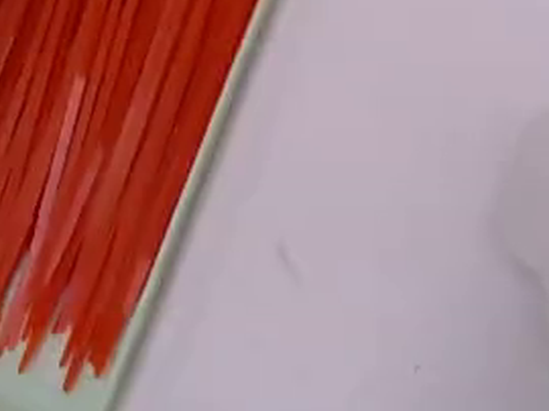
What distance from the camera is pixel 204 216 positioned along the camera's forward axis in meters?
0.377

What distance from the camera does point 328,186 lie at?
0.359 metres

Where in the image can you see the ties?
(49,37)

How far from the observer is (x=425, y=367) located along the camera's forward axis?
0.333m

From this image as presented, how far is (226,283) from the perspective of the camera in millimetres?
367

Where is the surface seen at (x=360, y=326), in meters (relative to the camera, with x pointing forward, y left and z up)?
(0.344, -0.037, -0.051)

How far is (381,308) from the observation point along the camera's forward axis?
13.50 inches

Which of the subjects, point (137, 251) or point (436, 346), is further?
point (137, 251)

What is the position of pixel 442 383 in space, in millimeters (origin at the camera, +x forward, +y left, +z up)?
(330, -69, -72)

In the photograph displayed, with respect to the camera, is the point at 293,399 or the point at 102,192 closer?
the point at 293,399

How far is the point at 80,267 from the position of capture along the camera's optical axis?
0.385 metres

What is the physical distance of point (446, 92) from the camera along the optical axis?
1.143 feet

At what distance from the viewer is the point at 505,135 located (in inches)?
13.27

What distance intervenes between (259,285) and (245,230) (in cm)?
2.6

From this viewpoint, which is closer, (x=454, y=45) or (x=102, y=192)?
(x=454, y=45)

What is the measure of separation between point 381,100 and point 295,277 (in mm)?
88

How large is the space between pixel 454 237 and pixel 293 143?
0.279 ft

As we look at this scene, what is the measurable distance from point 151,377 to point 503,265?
0.164m
